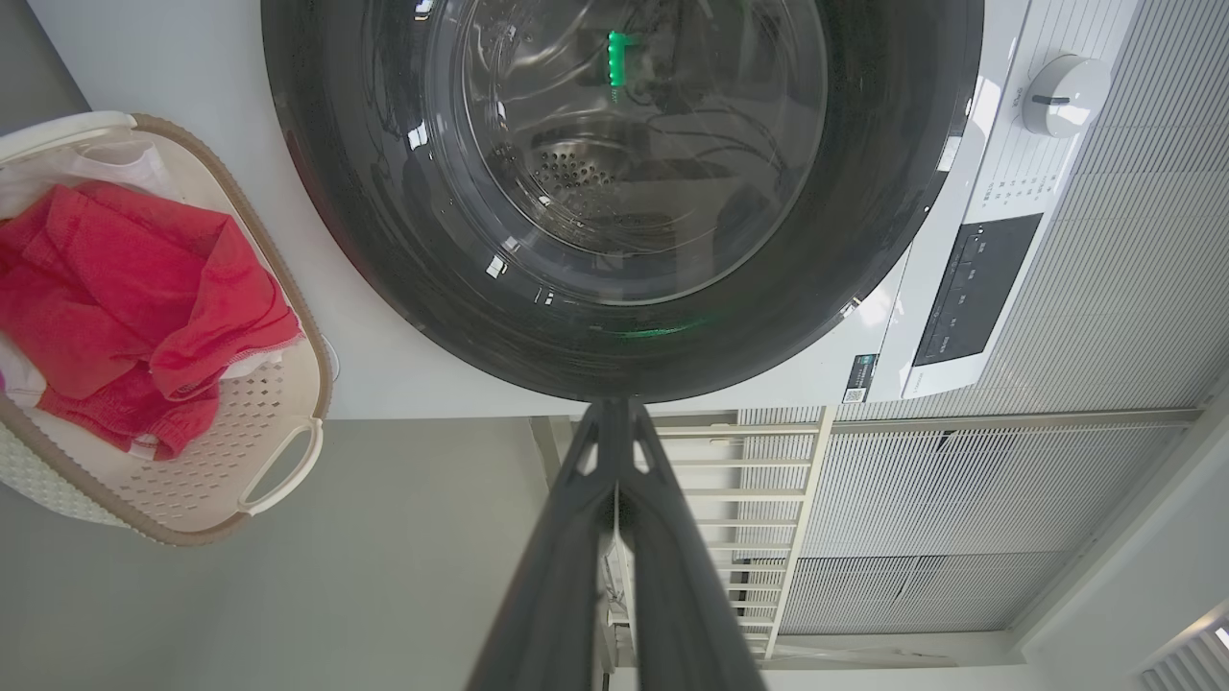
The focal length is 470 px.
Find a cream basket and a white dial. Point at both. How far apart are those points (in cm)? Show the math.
Cream basket: at (180, 500), depth ≈ 36.2 cm
White dial: at (1069, 89), depth ≈ 33.8 cm
Difference across the image ≈ 76.5 cm
Depth difference = 36.2 − 33.8 = 2.4 cm
Straight-line distance = √(difference across the image² + depth difference²) = √(76.5² + 2.4²) = 76.5 cm
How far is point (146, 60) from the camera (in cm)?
33.9
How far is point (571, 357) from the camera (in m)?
0.438
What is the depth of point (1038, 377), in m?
1.405
